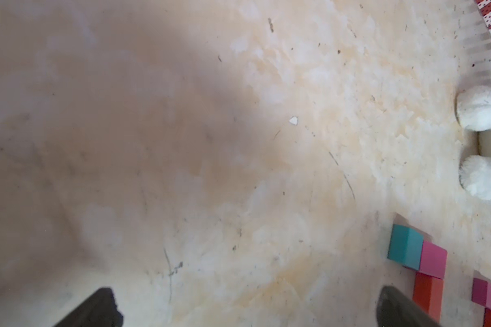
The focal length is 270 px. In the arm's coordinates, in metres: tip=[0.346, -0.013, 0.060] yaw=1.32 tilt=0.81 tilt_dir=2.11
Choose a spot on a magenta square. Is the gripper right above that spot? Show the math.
Magenta square: pixel (433, 253)
Going straight down, the gripper lands at: (185, 263)
Offset right in the picture: about 0.250 m
Offset up in the picture: about -0.035 m (as if seen from straight overhead; perspective puts the point's pixel above the landing spot)
Picture right, in the arm's axes = (cos(yaw), sin(yaw)) = (cos(1.32), sin(1.32)) = (0.248, 0.969)
Picture up, in the arm's axes = (-sin(yaw), cos(yaw)) = (-0.969, 0.248)
Move = offset right * picture right + offset up * picture up = 0.250 * (0.248, 0.969) + (-0.035) * (-0.969, 0.248) = (0.096, 0.234) m
Goal = tip + move = (0.346, -0.013) + (0.096, 0.234) = (0.442, 0.221) m
Length of the move = sqrt(0.096^2 + 0.234^2) = 0.253 m
Lined up (within 0.02 m)? 0.253 >= 0.02, so no
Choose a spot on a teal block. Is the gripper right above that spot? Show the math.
Teal block: pixel (406, 242)
Going straight down, the gripper lands at: (185, 263)
Offset right in the picture: about 0.198 m
Offset up in the picture: about -0.017 m (as if seen from straight overhead; perspective puts the point's pixel above the landing spot)
Picture right, in the arm's axes = (cos(yaw), sin(yaw)) = (cos(1.32), sin(1.32)) = (0.248, 0.969)
Picture up, in the arm's axes = (-sin(yaw), cos(yaw)) = (-0.969, 0.248)
Move = offset right * picture right + offset up * picture up = 0.198 * (0.248, 0.969) + (-0.017) * (-0.969, 0.248) = (0.066, 0.188) m
Goal = tip + move = (0.346, -0.013) + (0.066, 0.188) = (0.412, 0.175) m
Length of the move = sqrt(0.066^2 + 0.188^2) = 0.199 m
Lined up (within 0.02 m)? 0.199 >= 0.02, so no
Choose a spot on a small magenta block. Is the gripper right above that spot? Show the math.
Small magenta block: pixel (487, 296)
Going straight down, the gripper lands at: (185, 263)
Offset right in the picture: about 0.423 m
Offset up in the picture: about -0.118 m
Picture right, in the arm's axes = (cos(yaw), sin(yaw)) = (cos(1.32), sin(1.32)) = (0.248, 0.969)
Picture up, in the arm's axes = (-sin(yaw), cos(yaw)) = (-0.969, 0.248)
Move = offset right * picture right + offset up * picture up = 0.423 * (0.248, 0.969) + (-0.118) * (-0.969, 0.248) = (0.219, 0.381) m
Goal = tip + move = (0.346, -0.013) + (0.219, 0.381) = (0.565, 0.368) m
Length of the move = sqrt(0.219^2 + 0.381^2) = 0.439 m
Lined up (within 0.02 m)? 0.439 >= 0.02, so no
